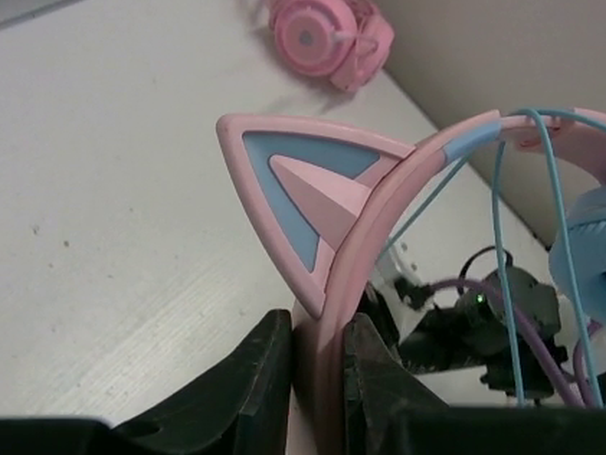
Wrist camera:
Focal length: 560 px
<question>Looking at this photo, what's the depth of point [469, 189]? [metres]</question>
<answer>0.838 m</answer>
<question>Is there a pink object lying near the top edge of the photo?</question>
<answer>Yes, there is.</answer>
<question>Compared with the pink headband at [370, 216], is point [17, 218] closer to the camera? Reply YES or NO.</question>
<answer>NO</answer>
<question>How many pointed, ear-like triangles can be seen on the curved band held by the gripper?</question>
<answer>Just one</answer>
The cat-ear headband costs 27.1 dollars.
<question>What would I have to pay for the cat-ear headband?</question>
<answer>27.1 dollars</answer>
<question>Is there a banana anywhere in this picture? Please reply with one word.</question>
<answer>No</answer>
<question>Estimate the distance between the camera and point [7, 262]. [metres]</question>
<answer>0.480 m</answer>
